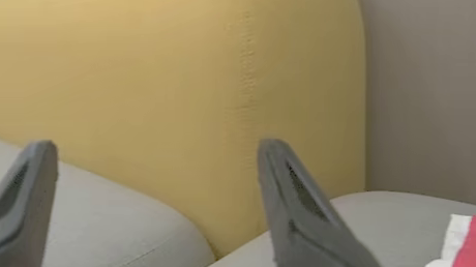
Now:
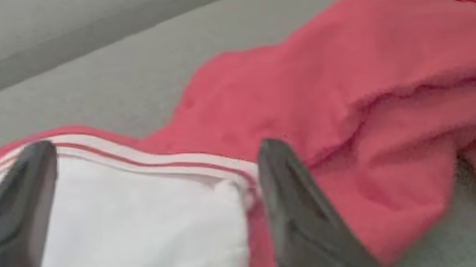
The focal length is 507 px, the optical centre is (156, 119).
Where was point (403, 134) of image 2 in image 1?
out of view
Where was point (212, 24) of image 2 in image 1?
out of view
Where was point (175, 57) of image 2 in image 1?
out of view
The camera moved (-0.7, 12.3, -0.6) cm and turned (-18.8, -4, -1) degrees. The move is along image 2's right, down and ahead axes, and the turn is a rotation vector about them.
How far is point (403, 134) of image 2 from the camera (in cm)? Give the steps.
In image 1: out of view, so can't triangulate
Depth by eye: about 20.2 cm
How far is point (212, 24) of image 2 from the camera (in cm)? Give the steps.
In image 1: out of view, so can't triangulate
Depth by eye: about 41.8 cm
